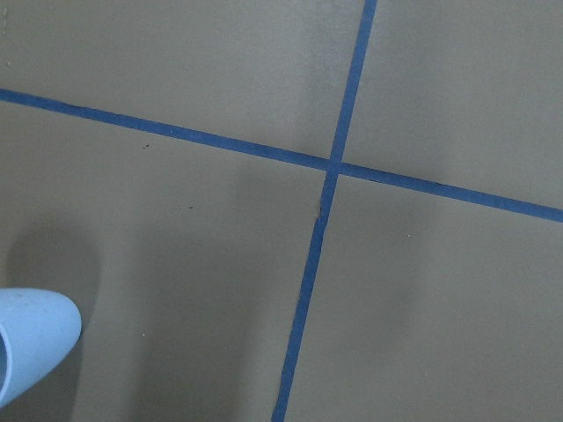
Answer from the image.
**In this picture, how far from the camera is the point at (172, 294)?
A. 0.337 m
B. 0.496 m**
A. 0.337 m

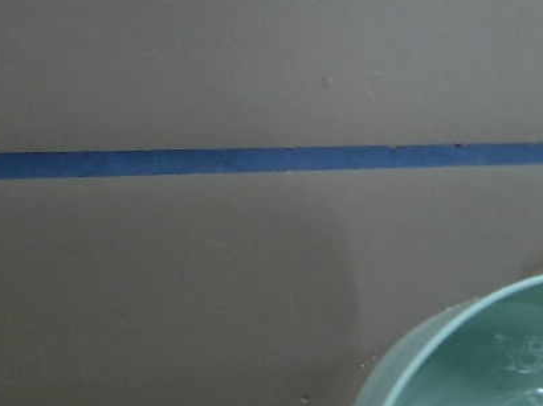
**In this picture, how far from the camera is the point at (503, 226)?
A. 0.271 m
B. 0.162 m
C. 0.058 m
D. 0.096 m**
A. 0.271 m

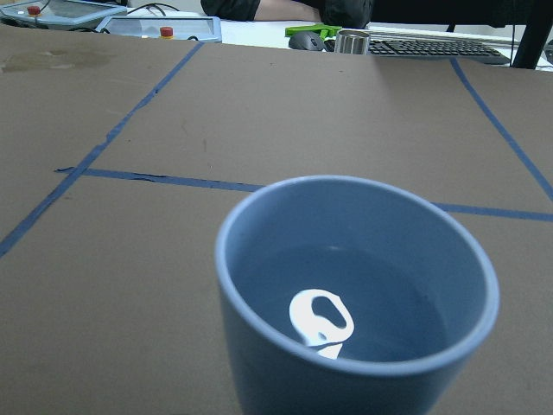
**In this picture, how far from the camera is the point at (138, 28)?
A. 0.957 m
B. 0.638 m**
A. 0.957 m

